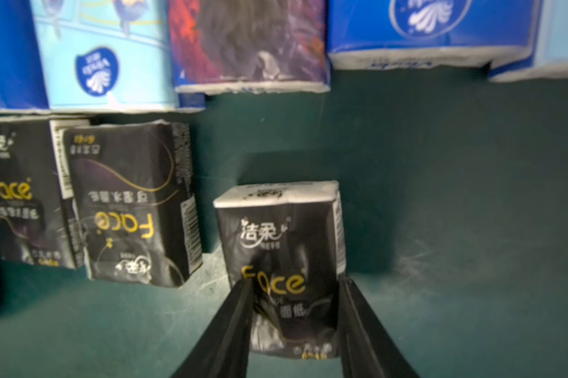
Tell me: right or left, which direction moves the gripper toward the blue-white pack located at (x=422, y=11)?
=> Right.
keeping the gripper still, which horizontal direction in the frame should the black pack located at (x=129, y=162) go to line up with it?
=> Right.
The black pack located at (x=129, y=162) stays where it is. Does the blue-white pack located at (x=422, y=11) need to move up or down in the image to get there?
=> Down.
